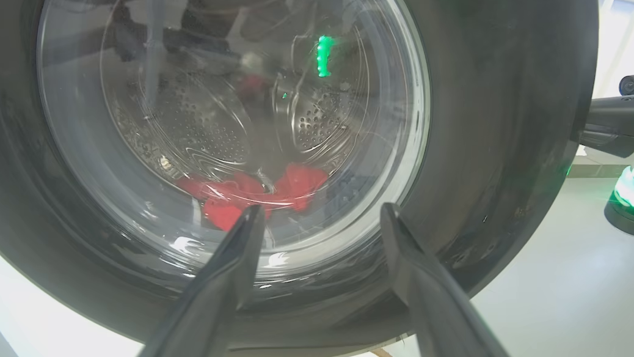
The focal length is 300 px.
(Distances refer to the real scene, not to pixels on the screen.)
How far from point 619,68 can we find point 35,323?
1.994 meters

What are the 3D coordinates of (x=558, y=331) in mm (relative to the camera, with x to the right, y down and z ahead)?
(514, 326, 620)

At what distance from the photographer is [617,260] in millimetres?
823

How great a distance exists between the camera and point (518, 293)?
2.320 ft

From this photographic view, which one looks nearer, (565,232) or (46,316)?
(46,316)

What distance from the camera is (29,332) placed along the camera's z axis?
0.344 metres

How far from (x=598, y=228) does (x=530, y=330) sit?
1.975 feet

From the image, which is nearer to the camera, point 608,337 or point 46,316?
point 46,316

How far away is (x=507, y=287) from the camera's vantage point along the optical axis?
2.366 feet

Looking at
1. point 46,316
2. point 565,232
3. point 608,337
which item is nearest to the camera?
point 46,316

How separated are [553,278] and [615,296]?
5.68 inches

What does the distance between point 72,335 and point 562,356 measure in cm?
82.2

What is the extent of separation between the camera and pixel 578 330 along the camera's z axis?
624 mm

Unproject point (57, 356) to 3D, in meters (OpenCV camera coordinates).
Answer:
(-0.326, 0.224, 0.370)

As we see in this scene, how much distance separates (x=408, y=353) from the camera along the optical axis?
489 mm

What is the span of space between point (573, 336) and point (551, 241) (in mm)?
350

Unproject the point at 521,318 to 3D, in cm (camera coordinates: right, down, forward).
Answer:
(44.7, 30.7, 64.5)

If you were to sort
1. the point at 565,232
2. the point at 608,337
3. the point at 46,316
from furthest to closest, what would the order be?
the point at 565,232 → the point at 608,337 → the point at 46,316

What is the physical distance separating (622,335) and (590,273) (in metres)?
0.197

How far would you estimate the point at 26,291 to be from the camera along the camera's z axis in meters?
0.314

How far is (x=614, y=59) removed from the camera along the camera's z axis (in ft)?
4.071

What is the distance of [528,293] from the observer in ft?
2.317
